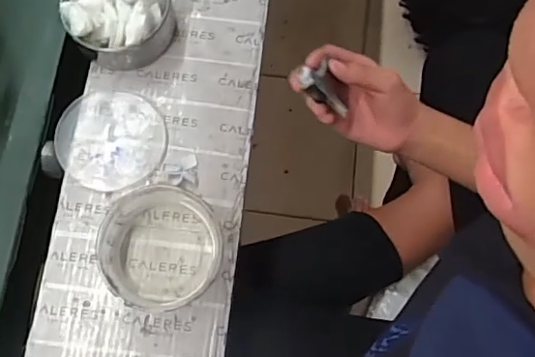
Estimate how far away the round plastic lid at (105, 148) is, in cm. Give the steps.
Endpoints: (44, 145), (168, 144)
Real size ~ 13.7 cm
Size in pixels = sqrt((168 - 44)**2 + (145 - 144)**2) = 124 px
Focal length ~ 540 px
Depth = focal length * real size / size in pixels = 540 * 13.7 / 124 = 59.7 cm
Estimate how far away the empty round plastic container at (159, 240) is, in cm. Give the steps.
Endpoints: (96, 247), (223, 247)
Real size ~ 12.5 cm
Size in pixels = 223 - 96 = 127 px
Depth = focal length * real size / size in pixels = 540 * 12.5 / 127 = 53.1 cm
